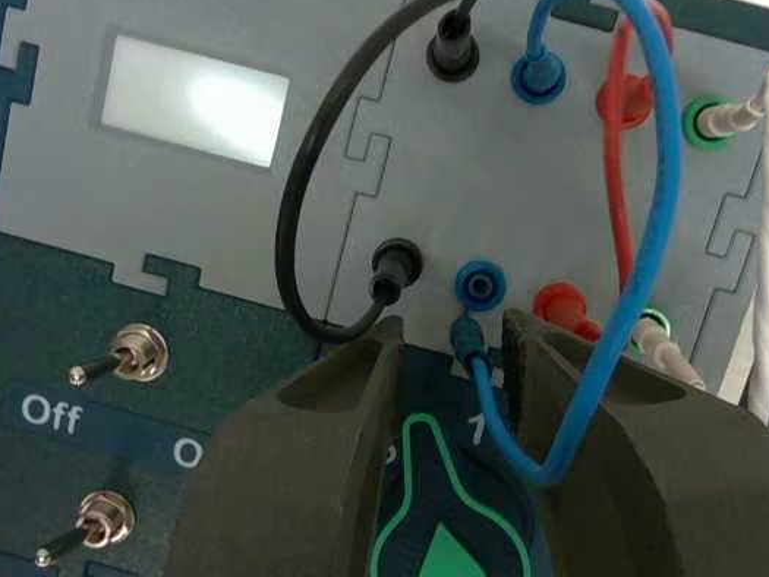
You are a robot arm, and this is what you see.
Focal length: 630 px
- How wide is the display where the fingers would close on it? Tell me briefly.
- I'd say 2.5 cm.
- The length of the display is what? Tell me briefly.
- I make the display about 4.9 cm.
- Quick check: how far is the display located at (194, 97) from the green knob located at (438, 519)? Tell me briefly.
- About 12.7 cm, straight-line.
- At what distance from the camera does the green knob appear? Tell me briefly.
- It's roughly 15.6 cm from the lens.
